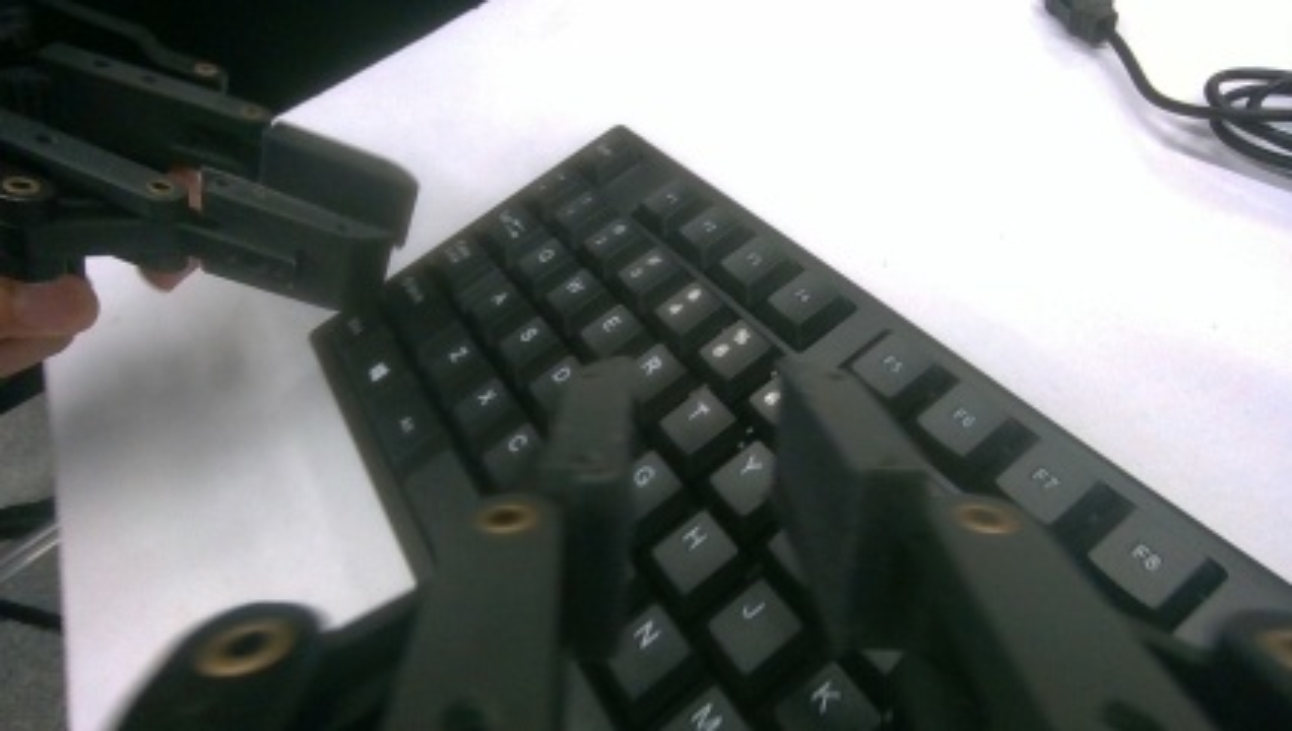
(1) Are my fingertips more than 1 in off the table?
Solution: yep
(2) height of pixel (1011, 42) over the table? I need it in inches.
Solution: 0.0 in
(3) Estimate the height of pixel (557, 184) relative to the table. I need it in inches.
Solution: 0.8 in
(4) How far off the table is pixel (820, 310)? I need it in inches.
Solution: 0.9 in
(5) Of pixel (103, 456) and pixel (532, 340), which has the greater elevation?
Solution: pixel (532, 340)
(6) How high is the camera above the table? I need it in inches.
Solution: 5.9 in
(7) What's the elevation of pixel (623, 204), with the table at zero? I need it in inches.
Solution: 0.7 in
